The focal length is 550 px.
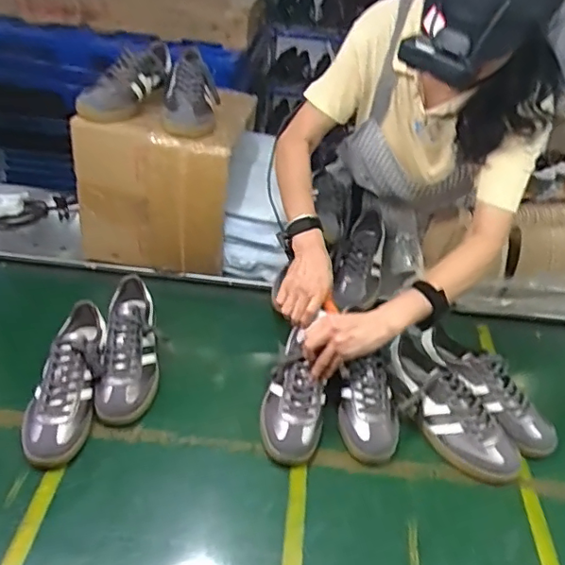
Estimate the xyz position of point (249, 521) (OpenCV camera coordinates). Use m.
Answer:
(-0.045, 0.327, 0.747)

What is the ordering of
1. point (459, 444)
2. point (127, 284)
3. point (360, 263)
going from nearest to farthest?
point (459, 444)
point (127, 284)
point (360, 263)

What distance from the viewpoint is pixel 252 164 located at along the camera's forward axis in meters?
1.198

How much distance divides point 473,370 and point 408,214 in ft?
1.222

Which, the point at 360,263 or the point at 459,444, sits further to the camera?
the point at 360,263

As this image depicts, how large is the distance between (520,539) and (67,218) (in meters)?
1.068

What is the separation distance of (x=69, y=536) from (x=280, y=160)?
690 millimetres

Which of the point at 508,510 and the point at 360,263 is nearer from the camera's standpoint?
the point at 508,510

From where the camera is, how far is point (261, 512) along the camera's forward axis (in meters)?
0.758

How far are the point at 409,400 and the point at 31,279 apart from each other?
0.788m

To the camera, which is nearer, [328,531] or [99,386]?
[328,531]

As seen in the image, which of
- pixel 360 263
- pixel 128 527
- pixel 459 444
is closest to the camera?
pixel 128 527

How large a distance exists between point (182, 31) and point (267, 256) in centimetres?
97.2

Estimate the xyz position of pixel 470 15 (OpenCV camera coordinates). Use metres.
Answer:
(0.229, -0.324, 0.671)

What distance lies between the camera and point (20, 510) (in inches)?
28.93

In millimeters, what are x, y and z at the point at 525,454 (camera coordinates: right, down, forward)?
(389, 276, 866)

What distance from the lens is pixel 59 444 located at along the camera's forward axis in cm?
78.2

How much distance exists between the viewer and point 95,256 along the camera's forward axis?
1090 millimetres

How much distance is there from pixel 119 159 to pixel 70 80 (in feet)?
3.260

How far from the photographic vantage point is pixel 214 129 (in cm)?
100.0

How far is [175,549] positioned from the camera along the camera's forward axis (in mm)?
720

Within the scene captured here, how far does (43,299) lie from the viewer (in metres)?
1.171

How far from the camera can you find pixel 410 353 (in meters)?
0.962
